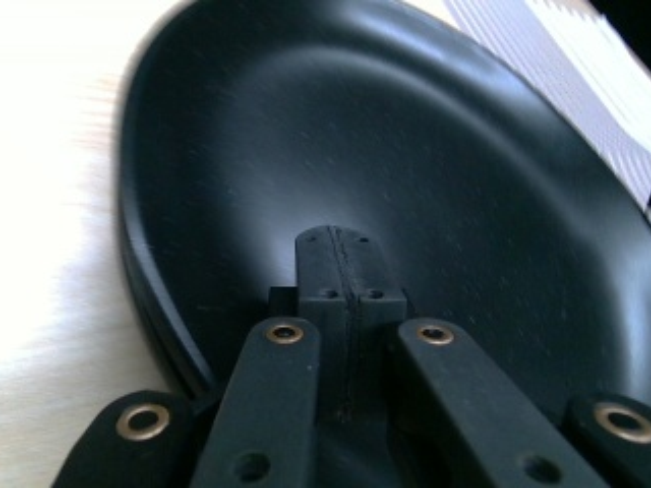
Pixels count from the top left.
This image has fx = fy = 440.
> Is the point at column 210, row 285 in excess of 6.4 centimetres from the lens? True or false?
true
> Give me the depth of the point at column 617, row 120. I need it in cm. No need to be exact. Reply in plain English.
It's 41 centimetres away.
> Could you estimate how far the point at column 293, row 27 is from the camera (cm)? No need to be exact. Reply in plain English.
Close to 17 centimetres.
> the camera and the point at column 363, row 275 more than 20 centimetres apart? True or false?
false
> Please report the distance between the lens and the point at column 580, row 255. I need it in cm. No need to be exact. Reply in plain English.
21 centimetres or so.
